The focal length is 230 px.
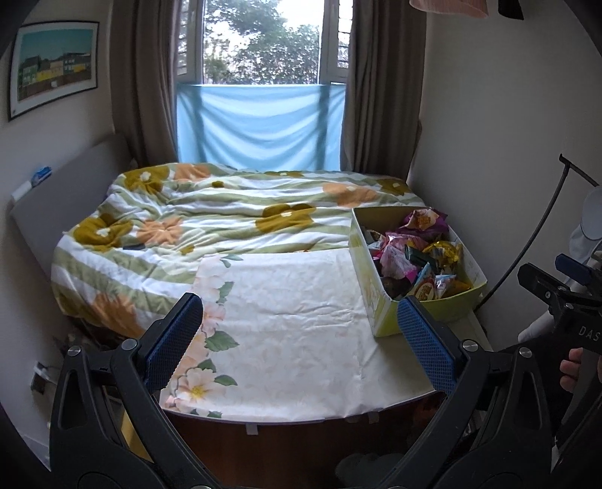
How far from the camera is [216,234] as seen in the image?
103.4cm

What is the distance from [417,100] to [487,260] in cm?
113.5

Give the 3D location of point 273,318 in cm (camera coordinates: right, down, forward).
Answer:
(-6.0, 19.5, 49.5)

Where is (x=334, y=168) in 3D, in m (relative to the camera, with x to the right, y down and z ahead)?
(0.277, -0.505, 1.805)

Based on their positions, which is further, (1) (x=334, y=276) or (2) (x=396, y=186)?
(2) (x=396, y=186)

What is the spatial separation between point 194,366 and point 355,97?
1550 mm

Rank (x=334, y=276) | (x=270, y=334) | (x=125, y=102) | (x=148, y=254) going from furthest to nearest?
(x=125, y=102)
(x=148, y=254)
(x=334, y=276)
(x=270, y=334)

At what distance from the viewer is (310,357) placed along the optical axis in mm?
418

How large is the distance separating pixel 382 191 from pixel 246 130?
3.514ft

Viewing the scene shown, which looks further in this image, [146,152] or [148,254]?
[146,152]

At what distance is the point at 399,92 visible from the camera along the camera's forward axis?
1241 mm

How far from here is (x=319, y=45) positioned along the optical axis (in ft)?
4.162

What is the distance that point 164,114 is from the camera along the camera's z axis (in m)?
1.243

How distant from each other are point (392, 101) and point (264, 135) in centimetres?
96.5

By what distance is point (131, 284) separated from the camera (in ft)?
2.475

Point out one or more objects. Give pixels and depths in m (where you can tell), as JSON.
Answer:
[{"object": "window", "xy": [260, 41]}, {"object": "white floral tablecloth", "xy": [301, 320], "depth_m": 0.494}]

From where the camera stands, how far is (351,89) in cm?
123.5

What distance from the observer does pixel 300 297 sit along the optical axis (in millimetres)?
546
